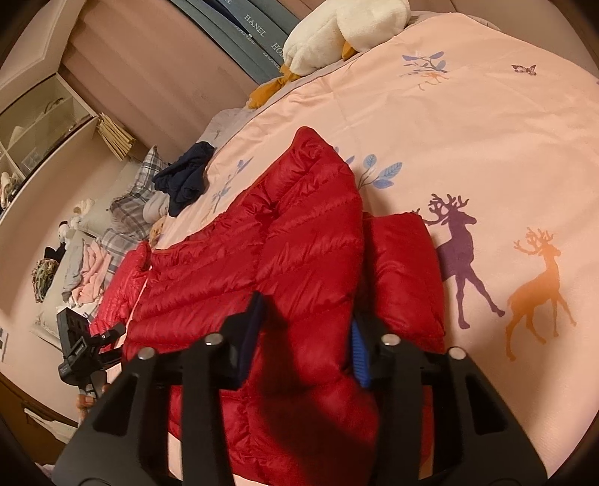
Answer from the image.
Question: quick check: the surface at (190, 90) or the surface at (212, 314) closer to cam?
Answer: The surface at (212, 314).

Question: quick check: the surface at (413, 332) or the surface at (310, 140) closer to cam?
Answer: The surface at (413, 332).

Question: quick check: the surface at (441, 126) or the surface at (368, 345) closer to cam?
Answer: The surface at (368, 345).

